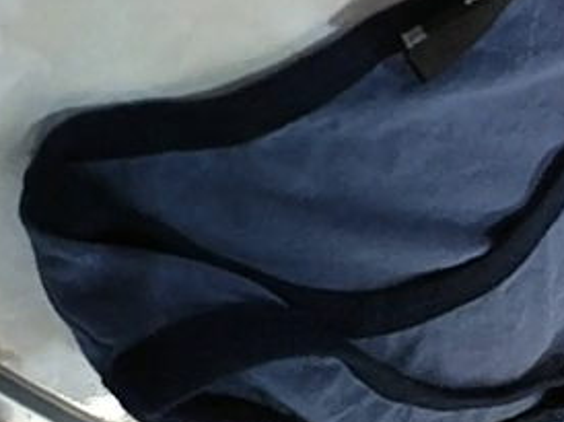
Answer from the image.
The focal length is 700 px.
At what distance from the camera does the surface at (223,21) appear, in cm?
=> 16.8 cm.
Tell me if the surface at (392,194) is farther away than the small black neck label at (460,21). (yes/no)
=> Yes.
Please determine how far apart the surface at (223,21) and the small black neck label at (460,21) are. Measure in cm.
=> 6.1 cm.
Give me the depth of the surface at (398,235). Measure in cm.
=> 22.0 cm.
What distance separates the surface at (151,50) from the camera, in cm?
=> 16.4 cm.
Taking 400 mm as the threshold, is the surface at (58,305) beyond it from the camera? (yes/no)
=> No.
